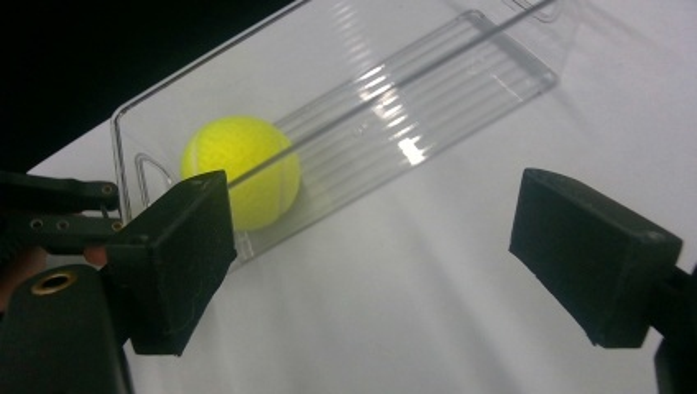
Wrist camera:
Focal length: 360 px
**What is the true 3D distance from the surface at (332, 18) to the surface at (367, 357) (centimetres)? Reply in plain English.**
The surface at (367, 357) lies at a distance from the surface at (332, 18) of about 27.6 centimeters.

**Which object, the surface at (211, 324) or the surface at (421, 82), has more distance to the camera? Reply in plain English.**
In terms of distance to the camera, between the surface at (211, 324) and the surface at (421, 82) the larger belongs to the surface at (421, 82).

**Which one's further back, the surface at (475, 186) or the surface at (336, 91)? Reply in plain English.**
Comparing how far the surface at (475, 186) and the surface at (336, 91) are from the camera, the farther is the surface at (336, 91).

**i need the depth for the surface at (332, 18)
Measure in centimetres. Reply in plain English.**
The range from the camera to the surface at (332, 18) is 31.6 centimeters.

